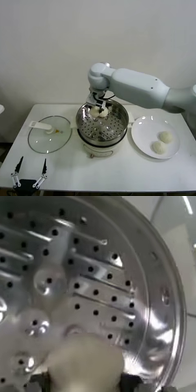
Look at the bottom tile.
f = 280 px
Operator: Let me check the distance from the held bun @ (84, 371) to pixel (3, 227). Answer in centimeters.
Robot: Approximately 16.9 centimetres
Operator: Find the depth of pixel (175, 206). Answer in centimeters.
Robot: Approximately 49.3 centimetres
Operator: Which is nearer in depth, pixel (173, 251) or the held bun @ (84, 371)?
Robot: The held bun @ (84, 371)
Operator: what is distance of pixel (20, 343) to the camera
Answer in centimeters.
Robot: Approximately 32.0 centimetres
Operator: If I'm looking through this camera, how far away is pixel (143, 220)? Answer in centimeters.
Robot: Approximately 25.0 centimetres
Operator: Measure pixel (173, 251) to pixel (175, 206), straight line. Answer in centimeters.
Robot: Approximately 23.0 centimetres
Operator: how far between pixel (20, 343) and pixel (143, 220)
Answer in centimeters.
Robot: Approximately 19.2 centimetres
